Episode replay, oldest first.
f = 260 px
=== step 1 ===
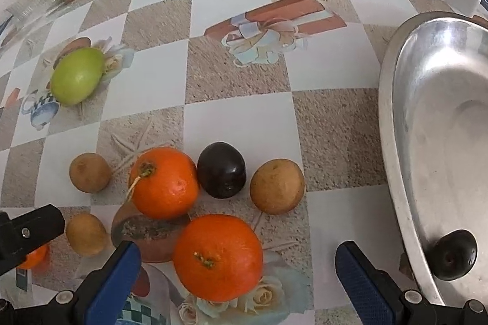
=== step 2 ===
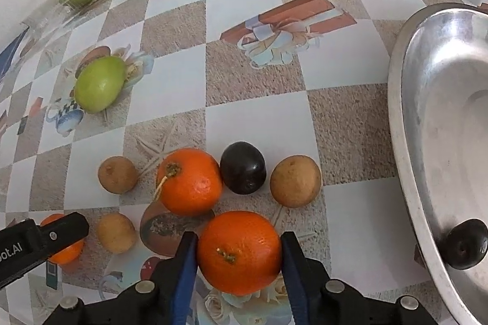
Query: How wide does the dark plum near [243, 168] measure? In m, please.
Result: 0.023 meters
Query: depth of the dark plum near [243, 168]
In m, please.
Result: 0.125 meters
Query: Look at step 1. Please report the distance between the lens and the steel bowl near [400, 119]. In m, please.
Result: 0.115 meters
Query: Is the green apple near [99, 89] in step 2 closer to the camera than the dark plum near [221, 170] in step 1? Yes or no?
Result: No
